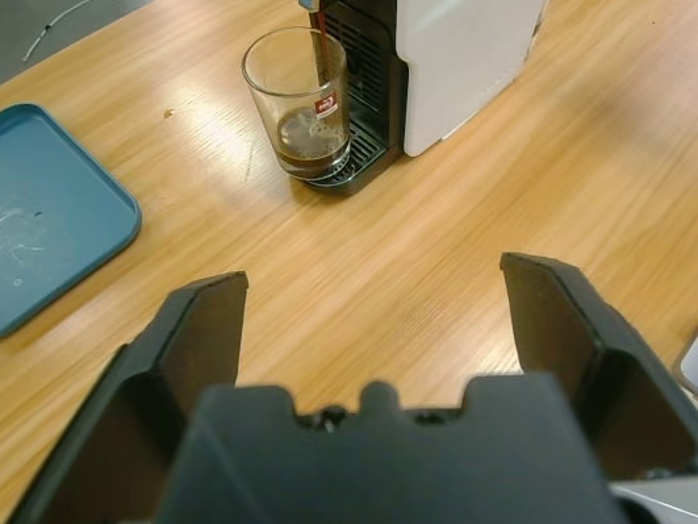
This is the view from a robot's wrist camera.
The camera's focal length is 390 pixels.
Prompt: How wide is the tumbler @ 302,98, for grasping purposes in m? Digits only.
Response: 0.066

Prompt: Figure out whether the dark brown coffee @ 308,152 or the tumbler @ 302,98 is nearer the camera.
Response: tumbler

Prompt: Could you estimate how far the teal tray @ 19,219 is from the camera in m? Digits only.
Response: 0.344

